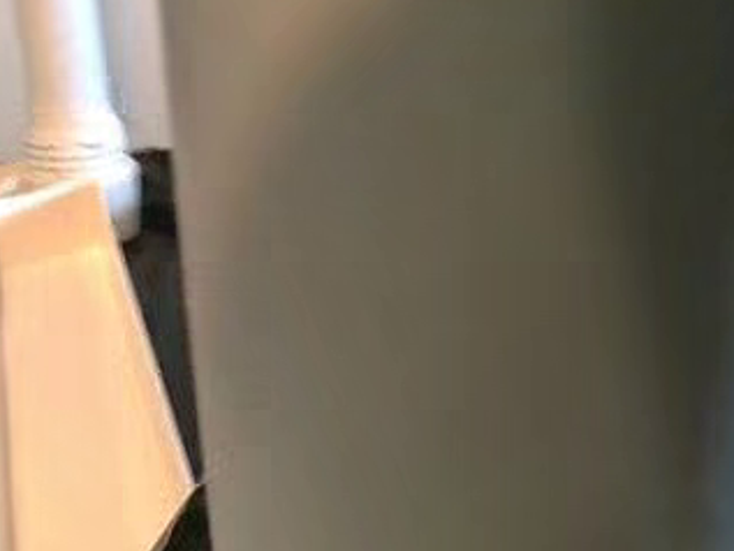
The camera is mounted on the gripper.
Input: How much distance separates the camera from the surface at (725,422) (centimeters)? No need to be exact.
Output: The camera is 5 centimeters from the surface at (725,422).
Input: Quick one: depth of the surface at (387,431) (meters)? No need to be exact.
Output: Roughly 0.05 meters from the viewpoint.
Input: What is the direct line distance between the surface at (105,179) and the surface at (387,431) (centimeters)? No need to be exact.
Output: ~52 centimeters
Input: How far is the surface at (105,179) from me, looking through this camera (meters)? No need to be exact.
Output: About 0.55 meters.
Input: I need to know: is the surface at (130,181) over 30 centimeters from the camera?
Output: Yes
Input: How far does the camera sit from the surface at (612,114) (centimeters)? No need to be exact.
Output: That's 4 centimeters.
